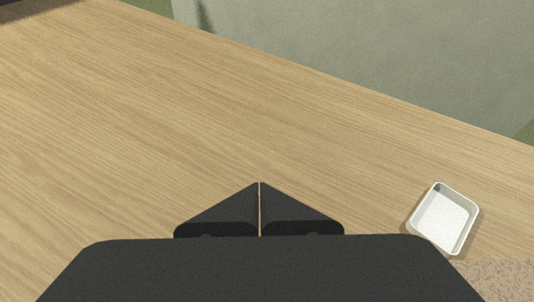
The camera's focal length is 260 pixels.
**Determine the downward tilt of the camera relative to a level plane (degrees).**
48°

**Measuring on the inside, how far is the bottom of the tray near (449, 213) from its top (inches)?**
0.3 inches

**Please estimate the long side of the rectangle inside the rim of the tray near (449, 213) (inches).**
3.1 inches

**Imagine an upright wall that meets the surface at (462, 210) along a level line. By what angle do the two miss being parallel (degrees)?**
90°

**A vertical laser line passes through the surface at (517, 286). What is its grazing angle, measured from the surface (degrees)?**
90°

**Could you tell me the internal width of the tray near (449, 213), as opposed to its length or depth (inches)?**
1.8 inches

